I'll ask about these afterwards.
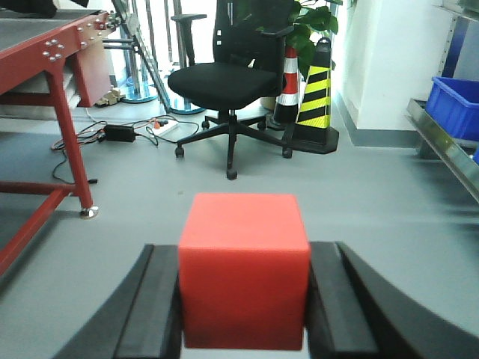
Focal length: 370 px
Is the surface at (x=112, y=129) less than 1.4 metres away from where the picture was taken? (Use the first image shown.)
No
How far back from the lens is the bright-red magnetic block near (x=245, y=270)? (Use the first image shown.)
It's about 0.09 metres away.
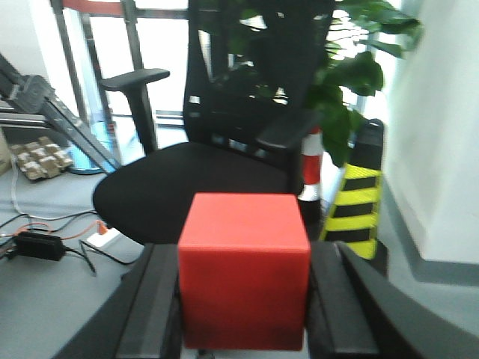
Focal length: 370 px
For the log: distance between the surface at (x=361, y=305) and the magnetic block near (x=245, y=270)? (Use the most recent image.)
Straight line: 0.03 metres.
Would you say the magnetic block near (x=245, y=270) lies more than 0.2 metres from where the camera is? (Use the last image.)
No
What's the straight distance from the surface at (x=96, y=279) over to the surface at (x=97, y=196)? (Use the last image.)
They're about 0.46 metres apart.
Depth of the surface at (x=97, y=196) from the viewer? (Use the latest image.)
Depth: 1.07 metres.
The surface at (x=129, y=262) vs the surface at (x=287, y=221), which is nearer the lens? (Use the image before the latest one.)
The surface at (x=287, y=221).
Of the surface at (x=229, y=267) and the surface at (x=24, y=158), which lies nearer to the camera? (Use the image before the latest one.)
Going with the surface at (x=229, y=267).
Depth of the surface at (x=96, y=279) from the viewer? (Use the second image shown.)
The camera is 1.36 metres from the surface at (x=96, y=279).
